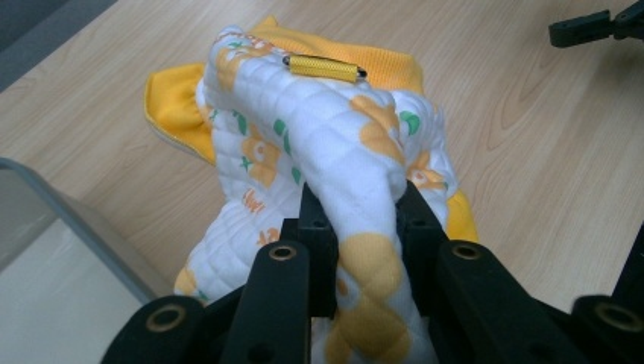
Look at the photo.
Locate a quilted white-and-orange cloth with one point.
[327, 143]

